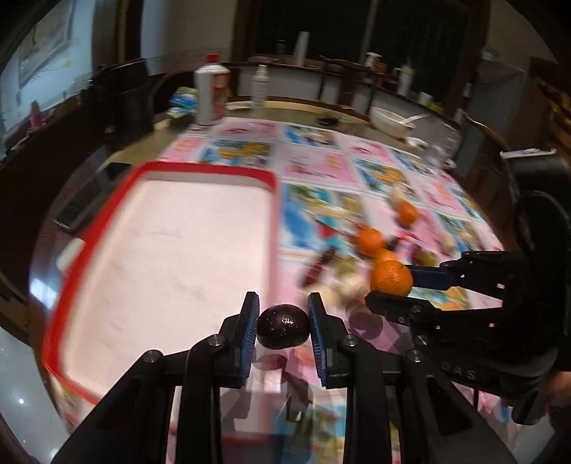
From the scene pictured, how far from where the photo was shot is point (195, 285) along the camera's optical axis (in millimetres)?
192

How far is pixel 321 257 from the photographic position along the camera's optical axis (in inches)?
8.91

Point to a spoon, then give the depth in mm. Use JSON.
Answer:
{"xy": [415, 118], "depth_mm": 691}

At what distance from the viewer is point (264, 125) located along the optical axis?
491 mm

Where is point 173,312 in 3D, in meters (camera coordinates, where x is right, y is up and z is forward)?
(-0.097, -0.063, 0.170)

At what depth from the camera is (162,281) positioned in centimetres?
18.6

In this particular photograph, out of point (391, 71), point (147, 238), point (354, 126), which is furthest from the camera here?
point (391, 71)

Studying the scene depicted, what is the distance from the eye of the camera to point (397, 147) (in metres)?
0.57

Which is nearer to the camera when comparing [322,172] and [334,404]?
[334,404]

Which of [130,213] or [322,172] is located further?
[322,172]

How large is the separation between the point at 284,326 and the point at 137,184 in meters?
0.29

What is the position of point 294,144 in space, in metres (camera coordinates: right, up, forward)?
(0.024, 0.203, 0.432)

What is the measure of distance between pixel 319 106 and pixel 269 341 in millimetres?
973

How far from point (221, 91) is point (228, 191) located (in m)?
0.31

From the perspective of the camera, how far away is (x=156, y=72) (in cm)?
118.3

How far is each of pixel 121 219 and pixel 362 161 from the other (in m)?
0.46

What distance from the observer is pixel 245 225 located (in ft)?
0.82

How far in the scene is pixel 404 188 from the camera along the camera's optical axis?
1.265 feet

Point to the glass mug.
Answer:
(441,150)

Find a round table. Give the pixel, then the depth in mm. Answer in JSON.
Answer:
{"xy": [306, 114], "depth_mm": 622}
